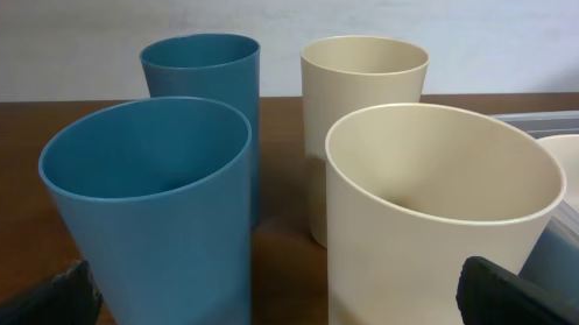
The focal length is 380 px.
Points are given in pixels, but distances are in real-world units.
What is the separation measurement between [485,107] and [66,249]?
579mm

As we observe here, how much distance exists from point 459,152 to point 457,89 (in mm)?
487

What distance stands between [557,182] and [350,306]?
0.10m

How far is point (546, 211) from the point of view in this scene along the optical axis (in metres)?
0.12

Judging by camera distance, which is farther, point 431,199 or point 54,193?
point 431,199

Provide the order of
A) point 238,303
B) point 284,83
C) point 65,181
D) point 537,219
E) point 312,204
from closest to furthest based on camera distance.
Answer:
point 537,219
point 65,181
point 238,303
point 312,204
point 284,83

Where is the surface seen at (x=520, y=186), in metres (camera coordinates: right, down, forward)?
(0.095, 0.010, 0.158)

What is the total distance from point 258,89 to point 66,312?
221 mm

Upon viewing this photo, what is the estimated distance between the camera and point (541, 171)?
0.482ft

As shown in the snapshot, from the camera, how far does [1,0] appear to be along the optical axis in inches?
21.26

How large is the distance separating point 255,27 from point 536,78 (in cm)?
45.9

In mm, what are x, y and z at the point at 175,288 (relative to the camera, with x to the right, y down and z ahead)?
(-47, 52, 157)

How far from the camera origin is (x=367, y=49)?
301 millimetres

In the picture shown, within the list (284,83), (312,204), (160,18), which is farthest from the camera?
(284,83)

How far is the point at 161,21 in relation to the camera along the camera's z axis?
557 mm

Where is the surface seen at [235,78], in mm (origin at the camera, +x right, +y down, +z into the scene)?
(-36, -57, 254)

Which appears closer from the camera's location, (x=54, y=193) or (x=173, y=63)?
(x=54, y=193)

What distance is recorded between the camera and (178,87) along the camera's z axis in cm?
24.7

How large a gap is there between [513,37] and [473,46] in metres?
0.06

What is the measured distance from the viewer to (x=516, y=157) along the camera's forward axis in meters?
0.16

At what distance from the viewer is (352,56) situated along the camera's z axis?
12.00 inches

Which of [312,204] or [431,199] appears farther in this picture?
[312,204]

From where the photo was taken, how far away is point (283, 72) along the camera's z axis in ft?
1.98
